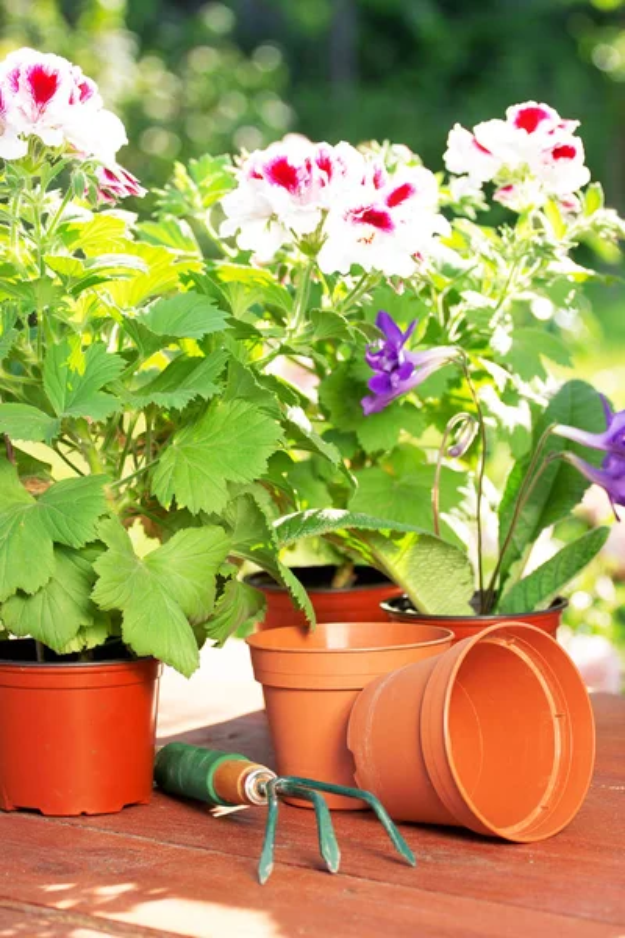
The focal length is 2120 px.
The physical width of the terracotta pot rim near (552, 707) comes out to 11.7 cm.
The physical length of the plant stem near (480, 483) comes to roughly 15.1 cm.
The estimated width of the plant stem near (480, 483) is 0.3 cm.
